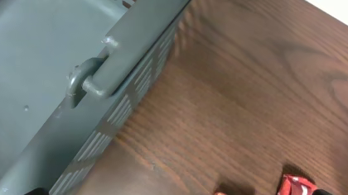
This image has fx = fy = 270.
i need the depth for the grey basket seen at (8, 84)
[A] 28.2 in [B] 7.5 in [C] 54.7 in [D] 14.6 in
[D]
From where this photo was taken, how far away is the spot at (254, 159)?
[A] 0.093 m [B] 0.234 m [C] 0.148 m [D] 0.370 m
[D]
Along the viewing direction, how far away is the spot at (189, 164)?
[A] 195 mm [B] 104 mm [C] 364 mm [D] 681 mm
[C]
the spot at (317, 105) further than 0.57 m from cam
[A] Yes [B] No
[B]
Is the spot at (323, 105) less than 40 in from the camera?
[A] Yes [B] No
[A]
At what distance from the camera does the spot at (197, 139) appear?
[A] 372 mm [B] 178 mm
[A]
